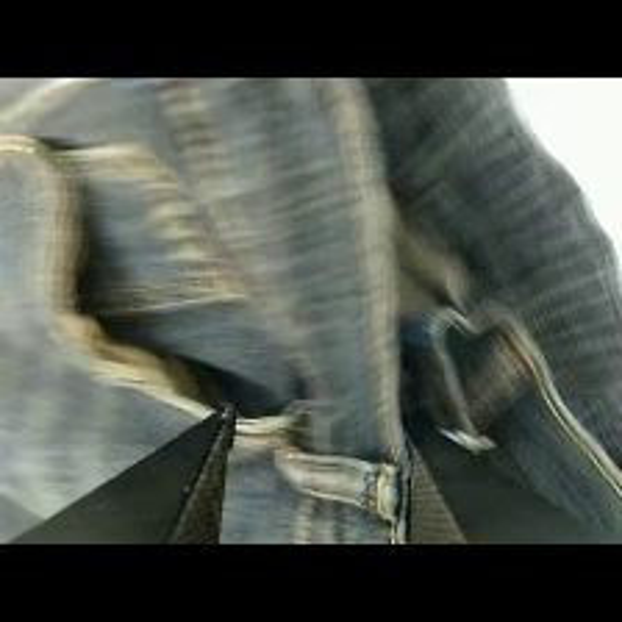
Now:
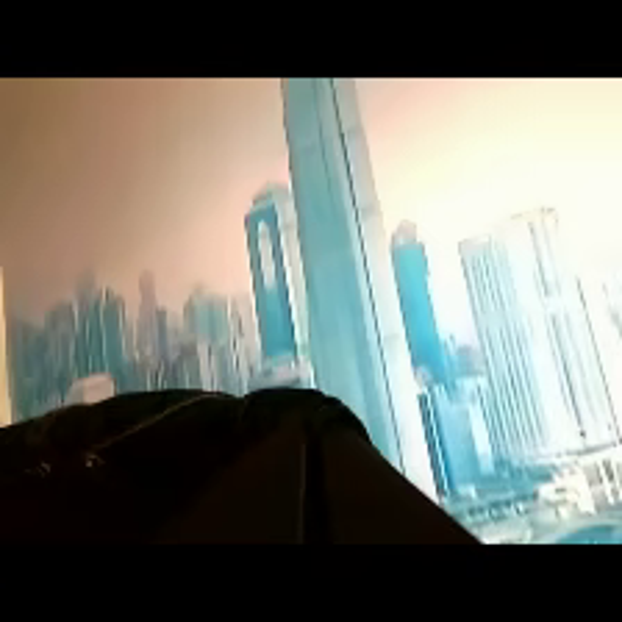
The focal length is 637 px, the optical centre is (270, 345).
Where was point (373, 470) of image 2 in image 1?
on the gripper
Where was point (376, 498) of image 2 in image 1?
on the gripper
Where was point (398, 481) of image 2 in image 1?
on the gripper
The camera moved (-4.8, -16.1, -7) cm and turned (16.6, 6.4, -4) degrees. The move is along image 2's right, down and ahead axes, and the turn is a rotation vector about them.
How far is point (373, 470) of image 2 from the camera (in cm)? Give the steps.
In image 1: it moves with the camera, so can't triangulate
Estimated depth: about 12.5 cm
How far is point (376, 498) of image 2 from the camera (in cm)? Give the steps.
In image 1: it moves with the camera, so can't triangulate
Estimated depth: about 11.3 cm
